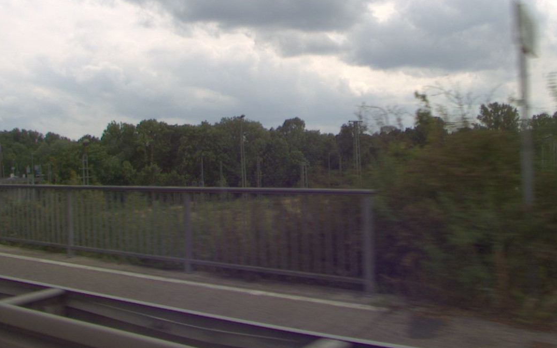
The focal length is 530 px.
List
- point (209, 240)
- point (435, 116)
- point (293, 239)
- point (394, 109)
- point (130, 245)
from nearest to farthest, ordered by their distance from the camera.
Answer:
point (293, 239), point (209, 240), point (130, 245), point (394, 109), point (435, 116)

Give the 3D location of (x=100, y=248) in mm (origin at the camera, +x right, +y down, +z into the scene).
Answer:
(-2883, 1162, 8666)

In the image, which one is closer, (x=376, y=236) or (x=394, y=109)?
(x=376, y=236)

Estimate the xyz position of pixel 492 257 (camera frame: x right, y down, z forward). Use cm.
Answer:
(203, 76, 496)

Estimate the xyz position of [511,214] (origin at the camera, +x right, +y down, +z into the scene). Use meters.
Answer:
(2.09, 0.35, 4.68)

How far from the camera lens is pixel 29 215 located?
8.30m

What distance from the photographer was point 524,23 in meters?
4.24

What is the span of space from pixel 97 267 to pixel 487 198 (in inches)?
199

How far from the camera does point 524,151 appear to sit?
5208 mm

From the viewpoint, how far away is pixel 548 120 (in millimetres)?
5155

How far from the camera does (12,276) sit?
684cm

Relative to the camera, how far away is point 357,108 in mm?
11248

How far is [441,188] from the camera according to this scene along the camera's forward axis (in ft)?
18.1

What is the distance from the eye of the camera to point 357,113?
11.0m

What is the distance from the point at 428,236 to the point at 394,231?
0.38 meters

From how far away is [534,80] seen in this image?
4.70 metres

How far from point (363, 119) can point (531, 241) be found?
713 cm

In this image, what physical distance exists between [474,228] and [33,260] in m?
6.13

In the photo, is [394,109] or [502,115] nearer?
[394,109]

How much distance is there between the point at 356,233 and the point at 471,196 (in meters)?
1.25

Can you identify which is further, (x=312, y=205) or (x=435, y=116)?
(x=435, y=116)

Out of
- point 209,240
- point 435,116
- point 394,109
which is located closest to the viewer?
point 209,240

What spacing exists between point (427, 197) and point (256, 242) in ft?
6.36
